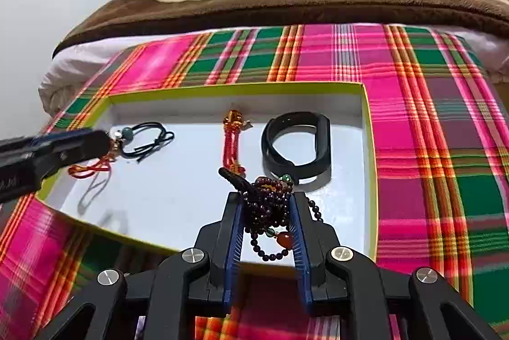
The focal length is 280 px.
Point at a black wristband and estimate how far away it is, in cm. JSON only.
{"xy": [279, 165], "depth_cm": 19.3}
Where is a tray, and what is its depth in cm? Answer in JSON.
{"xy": [156, 202], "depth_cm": 20.8}
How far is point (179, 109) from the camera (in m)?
0.277
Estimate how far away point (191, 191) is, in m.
0.211
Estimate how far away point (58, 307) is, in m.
0.145
